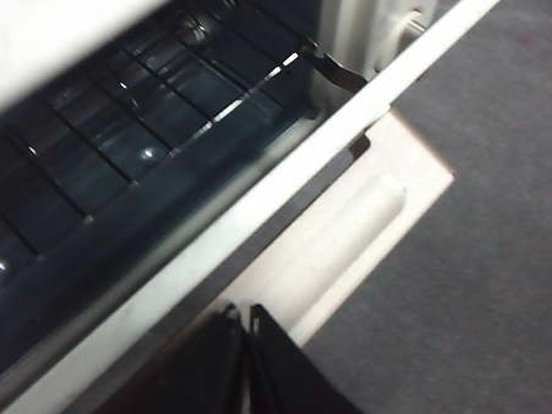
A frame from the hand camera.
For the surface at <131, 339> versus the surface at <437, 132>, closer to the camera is the surface at <131, 339>.
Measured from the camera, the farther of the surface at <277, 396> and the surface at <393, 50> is the surface at <393, 50>.
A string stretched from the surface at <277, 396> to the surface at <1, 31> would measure 8.8cm.
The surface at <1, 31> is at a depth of 11.0cm.
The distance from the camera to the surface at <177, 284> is 10.9cm.
